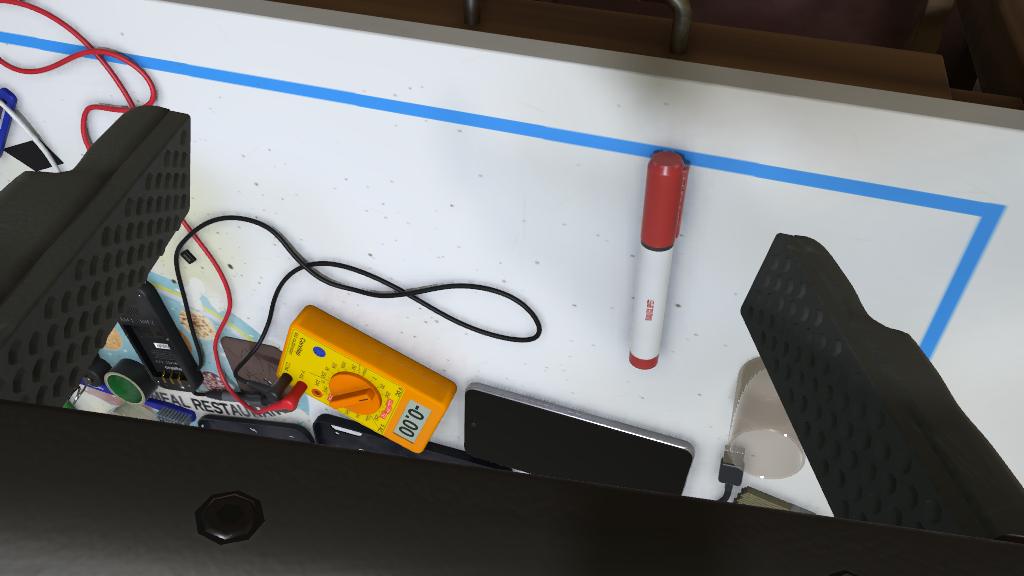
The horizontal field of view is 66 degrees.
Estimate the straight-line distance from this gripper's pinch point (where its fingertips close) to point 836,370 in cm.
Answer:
6.7

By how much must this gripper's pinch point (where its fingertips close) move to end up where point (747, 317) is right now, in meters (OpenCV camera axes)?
(0.052, 0.019, 0.008)

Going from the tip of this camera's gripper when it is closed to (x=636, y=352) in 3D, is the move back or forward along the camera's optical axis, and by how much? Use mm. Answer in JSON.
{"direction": "forward", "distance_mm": 301}

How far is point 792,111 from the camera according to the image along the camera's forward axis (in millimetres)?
355

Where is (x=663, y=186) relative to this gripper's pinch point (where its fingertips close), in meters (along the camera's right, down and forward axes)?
(0.077, -0.036, 0.227)

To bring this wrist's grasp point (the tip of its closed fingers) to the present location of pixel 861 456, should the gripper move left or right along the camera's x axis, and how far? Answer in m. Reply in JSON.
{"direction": "right", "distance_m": 0.056}

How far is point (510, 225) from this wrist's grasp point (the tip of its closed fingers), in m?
0.295

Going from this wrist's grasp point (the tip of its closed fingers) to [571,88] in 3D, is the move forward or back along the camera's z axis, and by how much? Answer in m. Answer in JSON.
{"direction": "forward", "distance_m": 0.230}

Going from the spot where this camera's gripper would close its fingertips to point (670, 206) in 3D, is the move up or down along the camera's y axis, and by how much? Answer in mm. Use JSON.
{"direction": "up", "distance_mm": 27}

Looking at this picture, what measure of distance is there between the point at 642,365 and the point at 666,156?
132mm

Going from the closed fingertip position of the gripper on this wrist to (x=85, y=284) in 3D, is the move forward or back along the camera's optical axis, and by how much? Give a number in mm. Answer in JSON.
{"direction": "back", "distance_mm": 48}

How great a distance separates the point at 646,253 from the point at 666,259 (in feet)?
0.036

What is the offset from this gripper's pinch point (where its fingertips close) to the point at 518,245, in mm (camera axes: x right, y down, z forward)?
(8, -11, 301)

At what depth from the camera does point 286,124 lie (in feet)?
1.486

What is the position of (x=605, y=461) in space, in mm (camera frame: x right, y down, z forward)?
(63, 117, 533)

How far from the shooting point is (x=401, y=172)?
1.468ft

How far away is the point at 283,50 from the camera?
42.2 centimetres

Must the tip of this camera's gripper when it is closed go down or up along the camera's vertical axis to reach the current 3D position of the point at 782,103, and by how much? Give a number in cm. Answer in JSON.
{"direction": "up", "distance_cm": 7.0}

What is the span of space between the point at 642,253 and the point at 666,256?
0.041 feet

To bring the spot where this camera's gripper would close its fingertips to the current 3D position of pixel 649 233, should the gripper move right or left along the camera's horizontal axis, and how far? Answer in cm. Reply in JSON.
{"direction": "right", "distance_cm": 7.4}
